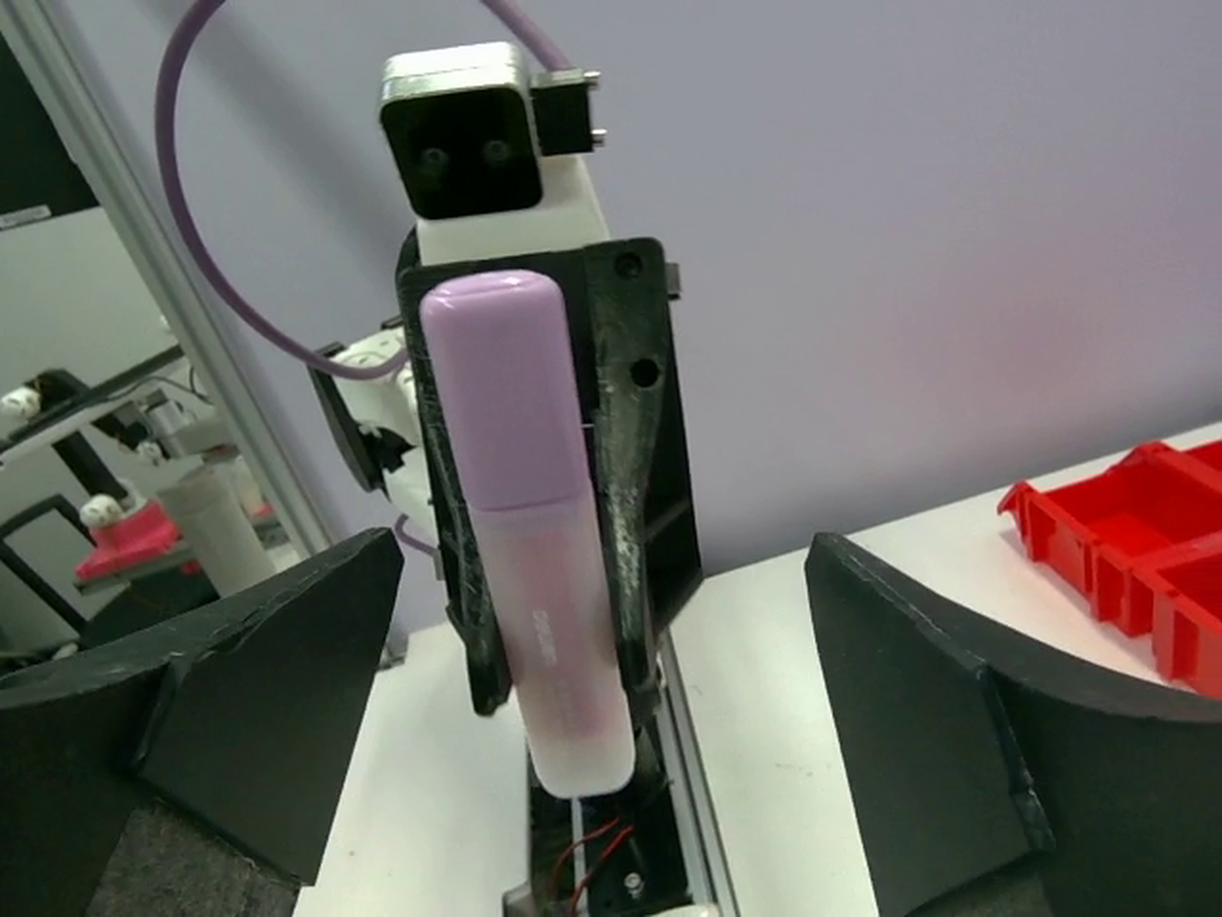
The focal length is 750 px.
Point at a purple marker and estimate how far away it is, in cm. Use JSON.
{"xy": [493, 325], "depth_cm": 12.2}
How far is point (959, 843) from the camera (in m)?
0.08
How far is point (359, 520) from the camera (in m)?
0.80
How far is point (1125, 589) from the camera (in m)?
0.54
